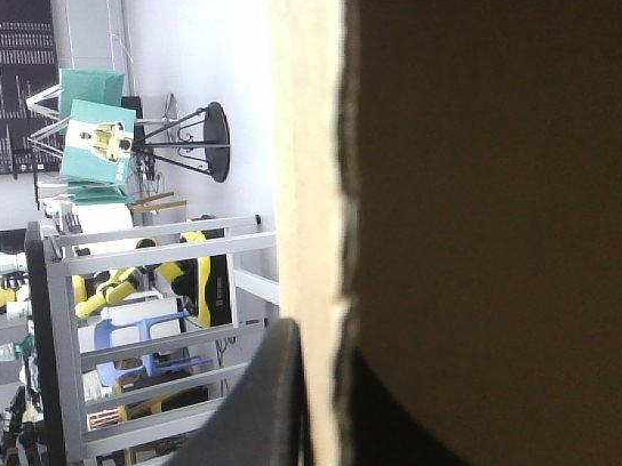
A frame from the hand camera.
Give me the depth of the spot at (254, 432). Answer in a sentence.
The depth of the spot at (254, 432) is 7.6 cm.

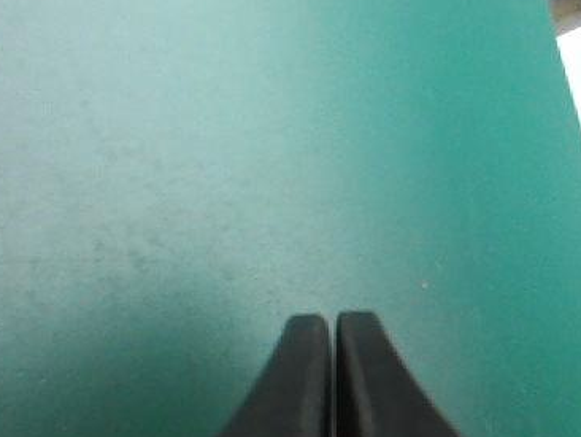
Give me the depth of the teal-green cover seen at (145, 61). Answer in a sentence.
The depth of the teal-green cover seen at (145, 61) is 39.9 cm.

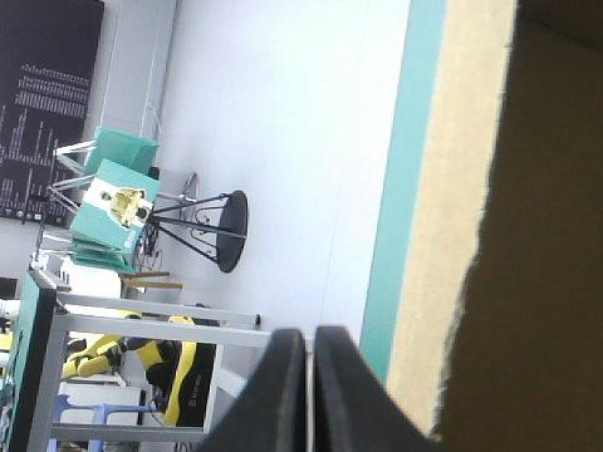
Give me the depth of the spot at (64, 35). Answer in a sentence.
The depth of the spot at (64, 35) is 578.4 cm.

